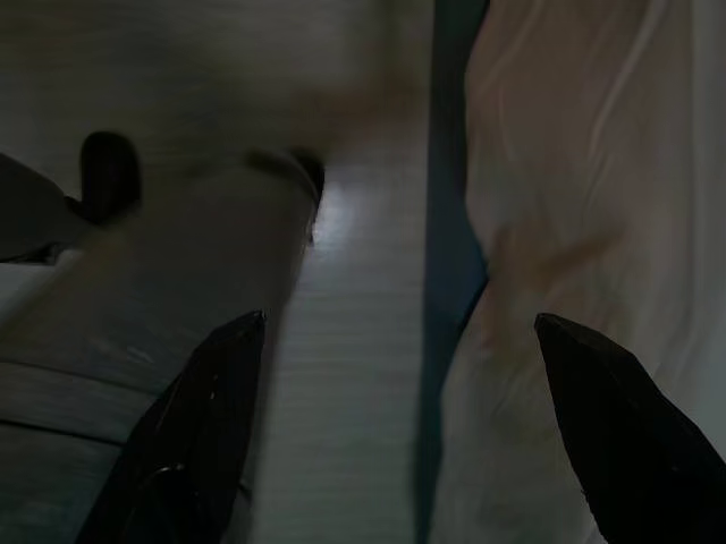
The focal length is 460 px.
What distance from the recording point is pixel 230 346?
0.090m

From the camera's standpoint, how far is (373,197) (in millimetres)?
602

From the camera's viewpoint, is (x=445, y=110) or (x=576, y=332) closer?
(x=576, y=332)

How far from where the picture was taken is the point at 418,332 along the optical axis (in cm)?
63.9

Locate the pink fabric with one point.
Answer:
(566, 228)

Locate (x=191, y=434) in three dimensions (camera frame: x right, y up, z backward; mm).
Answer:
(-27, -26, -71)

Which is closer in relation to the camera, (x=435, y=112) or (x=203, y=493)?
(x=203, y=493)

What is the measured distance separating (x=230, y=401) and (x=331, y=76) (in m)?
0.548

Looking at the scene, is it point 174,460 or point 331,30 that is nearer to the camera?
point 174,460

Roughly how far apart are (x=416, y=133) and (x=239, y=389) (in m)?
0.531

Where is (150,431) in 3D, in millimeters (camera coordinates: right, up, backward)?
(-33, -26, -72)

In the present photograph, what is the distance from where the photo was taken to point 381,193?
601mm

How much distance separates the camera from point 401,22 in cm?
54.3

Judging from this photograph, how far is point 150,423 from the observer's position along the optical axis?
0.240 feet

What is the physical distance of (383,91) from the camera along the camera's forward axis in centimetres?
56.8

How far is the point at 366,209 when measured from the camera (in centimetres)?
60.4

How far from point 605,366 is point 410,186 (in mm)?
530
